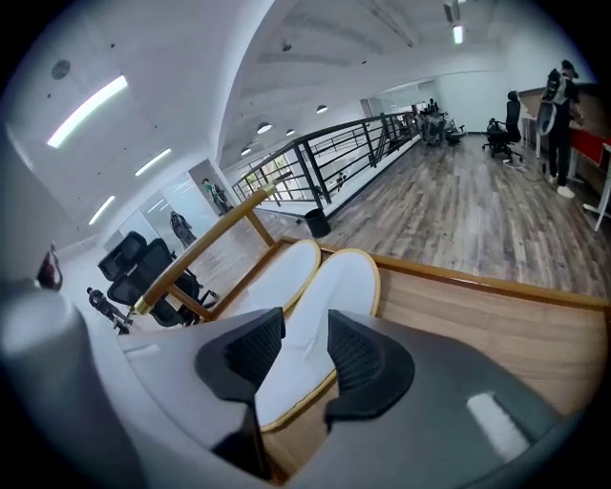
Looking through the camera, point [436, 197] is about 1.19 meters away.
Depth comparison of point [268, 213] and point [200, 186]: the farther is point [200, 186].
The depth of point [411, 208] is 1.25 meters.
